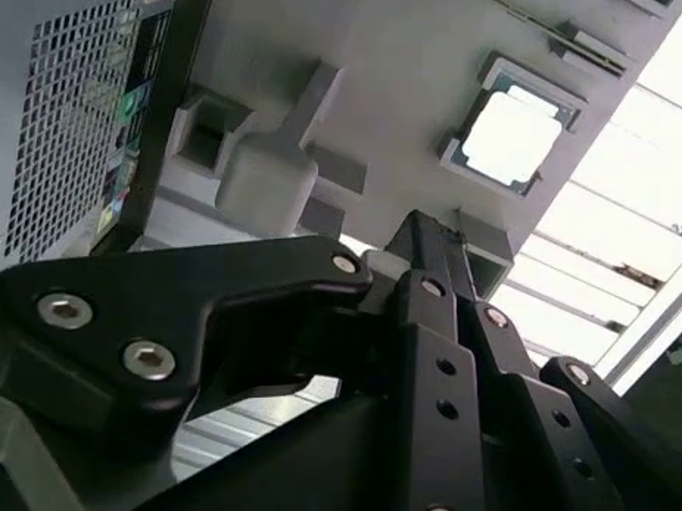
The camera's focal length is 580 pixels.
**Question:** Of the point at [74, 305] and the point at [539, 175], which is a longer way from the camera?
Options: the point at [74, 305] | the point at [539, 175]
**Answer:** the point at [539, 175]

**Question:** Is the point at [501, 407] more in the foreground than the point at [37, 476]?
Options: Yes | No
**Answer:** No

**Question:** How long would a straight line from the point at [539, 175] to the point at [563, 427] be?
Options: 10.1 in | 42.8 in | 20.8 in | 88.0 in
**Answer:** 10.1 in

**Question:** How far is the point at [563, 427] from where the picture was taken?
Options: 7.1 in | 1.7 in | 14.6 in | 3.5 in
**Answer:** 3.5 in

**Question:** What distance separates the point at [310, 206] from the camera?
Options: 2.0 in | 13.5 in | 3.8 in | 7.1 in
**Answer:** 13.5 in

